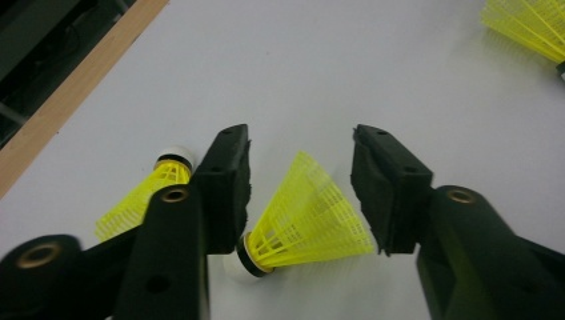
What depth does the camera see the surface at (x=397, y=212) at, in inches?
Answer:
3.2 inches
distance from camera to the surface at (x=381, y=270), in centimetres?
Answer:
16.0 centimetres
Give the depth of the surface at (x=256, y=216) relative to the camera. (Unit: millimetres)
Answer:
194 millimetres
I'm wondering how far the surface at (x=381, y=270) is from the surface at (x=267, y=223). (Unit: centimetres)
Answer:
6.9 centimetres
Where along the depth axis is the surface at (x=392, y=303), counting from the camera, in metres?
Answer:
0.152 metres
